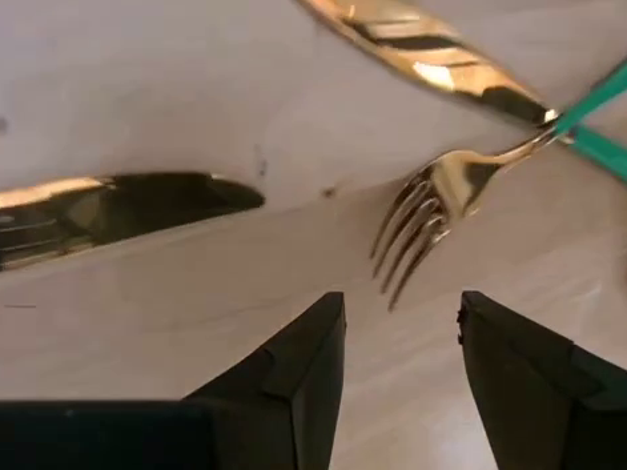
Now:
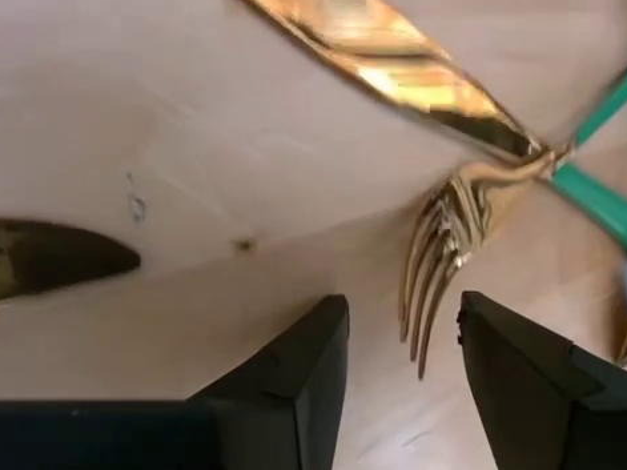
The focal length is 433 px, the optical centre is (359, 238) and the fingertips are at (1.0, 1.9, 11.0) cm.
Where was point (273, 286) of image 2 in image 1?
[348, 224]
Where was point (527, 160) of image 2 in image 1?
[542, 128]
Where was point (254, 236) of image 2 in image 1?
[335, 187]
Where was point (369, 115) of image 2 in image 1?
[414, 96]
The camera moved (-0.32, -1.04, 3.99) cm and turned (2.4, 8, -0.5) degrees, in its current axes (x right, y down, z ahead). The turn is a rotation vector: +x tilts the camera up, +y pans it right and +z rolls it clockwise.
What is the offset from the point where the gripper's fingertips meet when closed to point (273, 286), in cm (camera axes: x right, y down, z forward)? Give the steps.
Same point in image 1: (348, 224)
Lens distortion: small
With the camera's turn undone = (348, 224) rotated by (-2.4, -8, 0.5) degrees = (287, 242)
Disparity in y = 242 - 286 = -44 px
Pixels from centre = 242 - 238 = 4 px
Depth = (focal length * move down - pixels from centre * move ahead) / disparity = (433 * (-1.04) - 4 * 3.99) / (-44) = (-450.32 - 15.96) / (-44) = -466.28 / (-44) = 10.6 cm
Right of the camera = (x - centre x) * depth / focal length = (273 - 359) * 10.6 / 433 = -2.1 cm
Down from the camera = (y - centre y) * depth / focal length = (286 - 238) * 10.6 / 433 = 1.2 cm
Offset = (right, down, depth) - fingertips = (-2.1, 1.2, 10.6) - (1.0, 1.9, 11.0) = (-3.1, -0.7, -0.4) cm
Would closing now pinch that exact spot? maybe
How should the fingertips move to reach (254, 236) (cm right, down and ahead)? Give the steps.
Same point in image 1: (335, 187)
Lens distortion: small
With the camera's turn undone = (335, 187) rotated by (-2.4, -8, 0.5) degrees = (274, 204)
Disparity in y = 204 - 236 = -32 px
Pixels from centre = 204 - 238 = -34 px
Depth = (focal length * move down - pixels from centre * move ahead) / disparity = (433 * (-1.04) - (-34) * 3.99) / (-32) = (-450.32 - (-135.66)) / (-32) = -314.66 / (-32) = 9.8 cm
Right of the camera = (x - centre x) * depth / focal length = (254 - 359) * 9.8 / 433 = -2.4 cm
Down from the camera = (y - centre y) * depth / focal length = (236 - 238) * 9.8 / 433 = 0.0 cm
Offset = (right, down, depth) - fingertips = (-2.4, 0.0, 9.8) - (1.0, 1.9, 11.0) = (-3.4, -1.9, -1.2) cm
Would closing now pinch that exact spot? no
